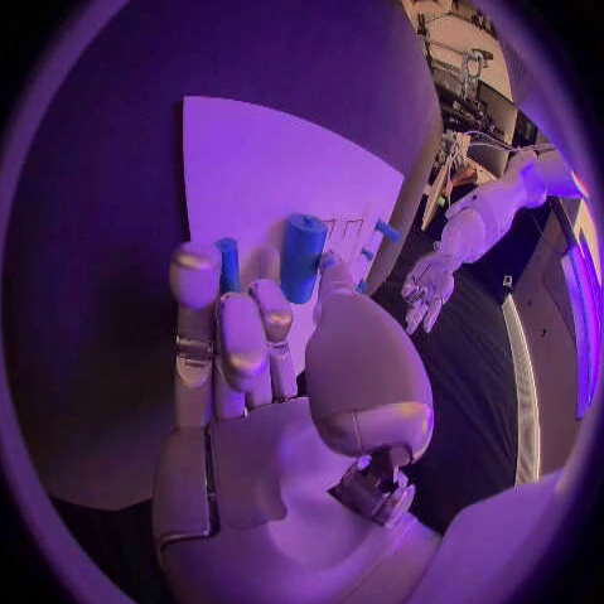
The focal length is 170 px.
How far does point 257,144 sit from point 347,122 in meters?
0.097

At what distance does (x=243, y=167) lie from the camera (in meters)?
0.088

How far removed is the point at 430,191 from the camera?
118.7cm

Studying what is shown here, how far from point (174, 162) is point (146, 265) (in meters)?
0.049

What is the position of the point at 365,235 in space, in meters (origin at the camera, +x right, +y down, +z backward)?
(0.105, -0.089, -0.266)

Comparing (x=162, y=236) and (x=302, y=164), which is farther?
(x=302, y=164)

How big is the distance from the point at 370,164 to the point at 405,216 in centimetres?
37.5

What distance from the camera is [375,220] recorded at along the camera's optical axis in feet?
0.894

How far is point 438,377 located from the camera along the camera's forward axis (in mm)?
845

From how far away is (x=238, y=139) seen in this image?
0.252 feet

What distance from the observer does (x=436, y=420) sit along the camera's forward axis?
696mm

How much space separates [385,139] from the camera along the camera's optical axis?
0.584 feet

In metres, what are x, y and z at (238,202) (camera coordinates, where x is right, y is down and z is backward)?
(-0.040, -0.051, -0.098)

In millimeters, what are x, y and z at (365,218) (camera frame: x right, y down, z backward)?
(96, -102, -239)

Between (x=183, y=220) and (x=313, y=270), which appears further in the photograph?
(x=313, y=270)

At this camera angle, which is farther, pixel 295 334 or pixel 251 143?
pixel 295 334

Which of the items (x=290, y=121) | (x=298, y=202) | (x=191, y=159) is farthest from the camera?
(x=298, y=202)

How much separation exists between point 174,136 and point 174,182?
19 millimetres

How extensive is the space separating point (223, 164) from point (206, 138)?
0.054ft

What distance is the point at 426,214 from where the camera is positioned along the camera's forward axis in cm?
126.6

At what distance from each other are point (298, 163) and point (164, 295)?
0.121 metres

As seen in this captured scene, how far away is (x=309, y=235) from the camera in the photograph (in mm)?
120

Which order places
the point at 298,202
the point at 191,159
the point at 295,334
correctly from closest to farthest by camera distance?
1. the point at 191,159
2. the point at 298,202
3. the point at 295,334
